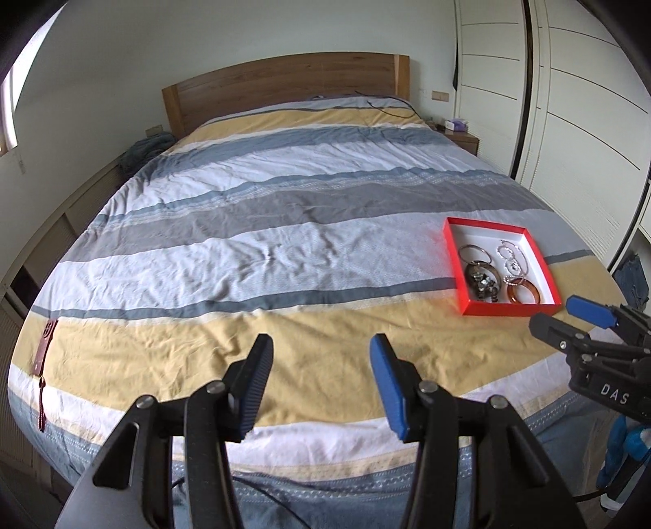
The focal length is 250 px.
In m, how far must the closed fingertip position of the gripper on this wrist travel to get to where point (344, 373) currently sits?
0.18

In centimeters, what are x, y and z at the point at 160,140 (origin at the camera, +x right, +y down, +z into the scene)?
(-123.7, -102.1, 141.5)

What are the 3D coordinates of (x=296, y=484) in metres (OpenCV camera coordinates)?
(-0.026, 0.215, 0.187)

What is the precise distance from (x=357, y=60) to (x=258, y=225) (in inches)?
65.99

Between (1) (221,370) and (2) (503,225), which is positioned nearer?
(1) (221,370)

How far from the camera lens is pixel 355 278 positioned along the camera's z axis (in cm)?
39.8

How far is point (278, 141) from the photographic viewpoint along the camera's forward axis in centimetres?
100.4

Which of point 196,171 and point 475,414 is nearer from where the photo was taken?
point 475,414

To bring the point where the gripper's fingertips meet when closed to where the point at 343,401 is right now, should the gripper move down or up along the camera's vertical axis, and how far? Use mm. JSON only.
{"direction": "down", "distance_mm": 112}

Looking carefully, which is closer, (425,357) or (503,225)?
(425,357)

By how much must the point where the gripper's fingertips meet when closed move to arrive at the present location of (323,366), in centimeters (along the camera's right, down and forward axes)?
(0.2, 7.8, 16.0)

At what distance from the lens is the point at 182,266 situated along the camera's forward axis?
1.461 feet

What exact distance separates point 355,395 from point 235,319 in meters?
0.20

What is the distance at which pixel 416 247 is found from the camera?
439mm

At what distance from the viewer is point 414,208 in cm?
52.6

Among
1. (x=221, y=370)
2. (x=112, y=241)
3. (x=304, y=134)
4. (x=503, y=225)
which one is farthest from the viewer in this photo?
(x=304, y=134)

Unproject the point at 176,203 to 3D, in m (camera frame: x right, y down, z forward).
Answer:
(-0.458, -0.222, 0.668)

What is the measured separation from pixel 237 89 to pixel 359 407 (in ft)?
6.41

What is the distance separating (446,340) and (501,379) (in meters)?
0.10

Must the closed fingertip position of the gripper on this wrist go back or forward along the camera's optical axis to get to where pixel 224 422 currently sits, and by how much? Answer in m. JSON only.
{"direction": "back", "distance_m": 0.066}

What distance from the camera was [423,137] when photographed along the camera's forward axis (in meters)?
1.02

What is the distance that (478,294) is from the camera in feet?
1.16

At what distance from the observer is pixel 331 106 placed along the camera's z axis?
50.96 inches

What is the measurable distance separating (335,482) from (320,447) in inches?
1.74

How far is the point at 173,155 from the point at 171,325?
1.24 metres

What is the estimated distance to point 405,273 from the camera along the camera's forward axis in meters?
0.40

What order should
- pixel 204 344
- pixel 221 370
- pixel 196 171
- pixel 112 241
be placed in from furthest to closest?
pixel 196 171 > pixel 112 241 > pixel 204 344 > pixel 221 370
